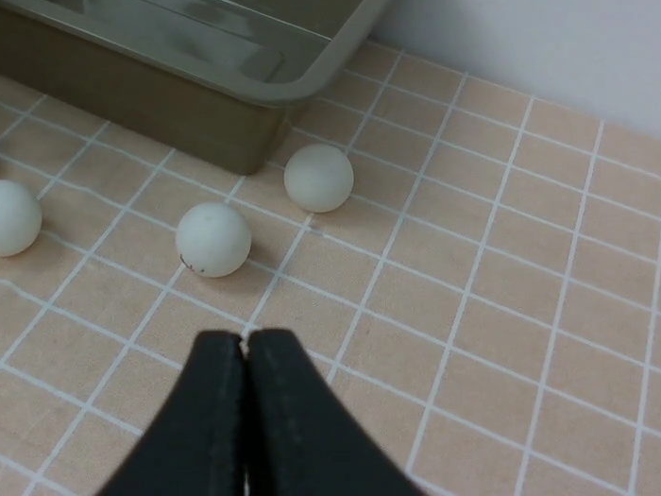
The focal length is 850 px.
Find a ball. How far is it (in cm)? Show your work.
Pixel: (213, 228)
Endpoints: (213, 202), (213, 277)
Apparent size = 277 - 202 = 75 px
Real size: about 3.9 cm
Distance = focal length * real size / apparent size = 850 * 3.9 / 75 = 44.2 cm
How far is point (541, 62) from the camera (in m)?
0.60
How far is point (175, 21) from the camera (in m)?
0.63
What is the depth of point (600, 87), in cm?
58.7
